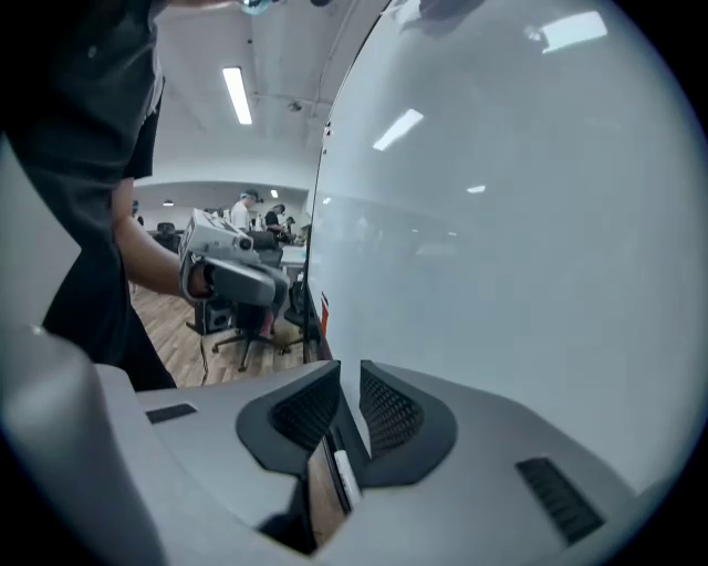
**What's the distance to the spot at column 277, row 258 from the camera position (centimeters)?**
Looks like 175 cm.

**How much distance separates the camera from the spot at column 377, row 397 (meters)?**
The depth is 0.09 m.

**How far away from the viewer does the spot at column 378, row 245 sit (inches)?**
That's 8 in.

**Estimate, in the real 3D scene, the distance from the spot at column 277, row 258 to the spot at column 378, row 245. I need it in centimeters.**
They're about 179 cm apart.

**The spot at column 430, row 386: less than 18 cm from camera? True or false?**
True.

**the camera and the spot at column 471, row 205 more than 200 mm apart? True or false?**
False.

